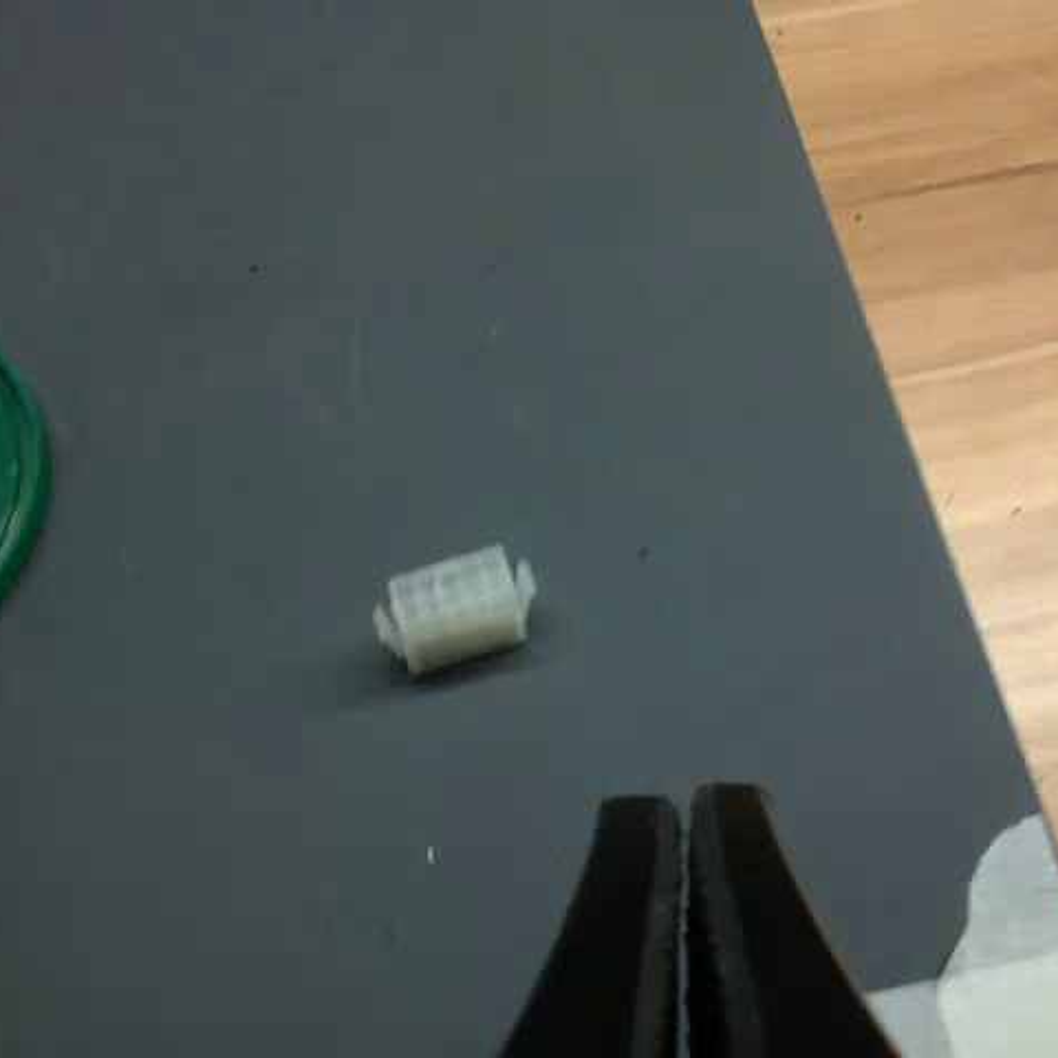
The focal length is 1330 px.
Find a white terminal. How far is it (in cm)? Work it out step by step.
Position in the image: (459, 607)
Edges: (377, 633), (535, 585)
Span in pixels = √((535 − 377)² + (633 − 585)²) = 165 px
Physical span ≈ 3.2 cm
Depth = focal length × physical span ÷ span in pixels = 1330 × 3.2 ÷ 165 = 25.8 cm
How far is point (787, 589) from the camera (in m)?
0.272
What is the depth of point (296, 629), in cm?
26.4
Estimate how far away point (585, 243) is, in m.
0.305
